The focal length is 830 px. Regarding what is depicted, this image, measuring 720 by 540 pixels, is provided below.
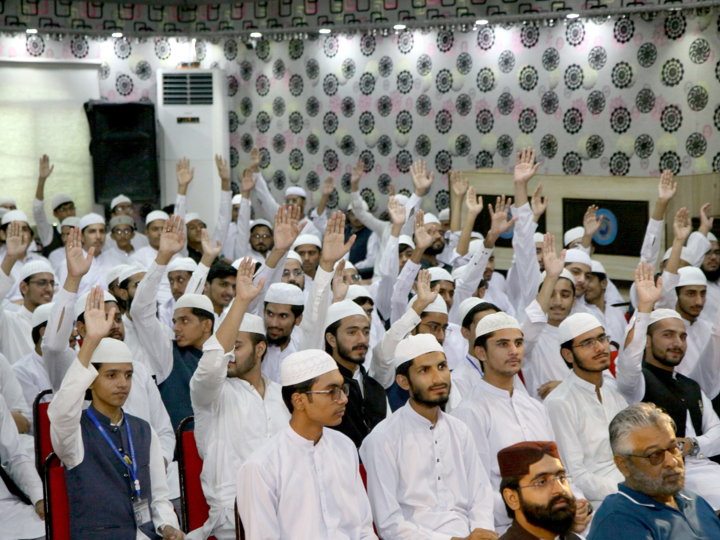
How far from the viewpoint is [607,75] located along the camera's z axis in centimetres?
725

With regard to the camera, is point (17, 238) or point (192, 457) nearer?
point (192, 457)

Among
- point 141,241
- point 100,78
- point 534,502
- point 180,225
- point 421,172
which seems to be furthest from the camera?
point 100,78

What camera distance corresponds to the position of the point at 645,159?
280 inches

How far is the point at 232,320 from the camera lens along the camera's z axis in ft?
9.78

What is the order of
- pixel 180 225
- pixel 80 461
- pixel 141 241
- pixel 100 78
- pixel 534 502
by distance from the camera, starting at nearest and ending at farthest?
pixel 534 502 → pixel 80 461 → pixel 180 225 → pixel 141 241 → pixel 100 78

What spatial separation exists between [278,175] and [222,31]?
1647 millimetres

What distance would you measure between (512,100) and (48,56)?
187 inches

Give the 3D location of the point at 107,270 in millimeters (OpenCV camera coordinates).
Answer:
(-1922, 6, 6348)

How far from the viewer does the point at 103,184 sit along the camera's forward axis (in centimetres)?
866

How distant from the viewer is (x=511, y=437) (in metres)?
3.19

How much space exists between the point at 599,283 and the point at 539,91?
3.10m

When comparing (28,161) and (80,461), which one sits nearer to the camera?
(80,461)

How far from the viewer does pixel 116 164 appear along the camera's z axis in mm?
8713

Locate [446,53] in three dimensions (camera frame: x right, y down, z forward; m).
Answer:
(0.84, -2.10, 8.12)

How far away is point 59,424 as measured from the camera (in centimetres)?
263

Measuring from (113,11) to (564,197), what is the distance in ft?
17.5

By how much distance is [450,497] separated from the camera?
290 centimetres

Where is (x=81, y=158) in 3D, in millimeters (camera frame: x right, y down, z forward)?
(-2952, -1182, 8848)

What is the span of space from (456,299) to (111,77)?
5.73m

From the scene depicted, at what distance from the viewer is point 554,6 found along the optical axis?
738cm

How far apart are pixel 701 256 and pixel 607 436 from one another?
8.11 feet

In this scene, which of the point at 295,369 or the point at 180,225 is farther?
the point at 180,225
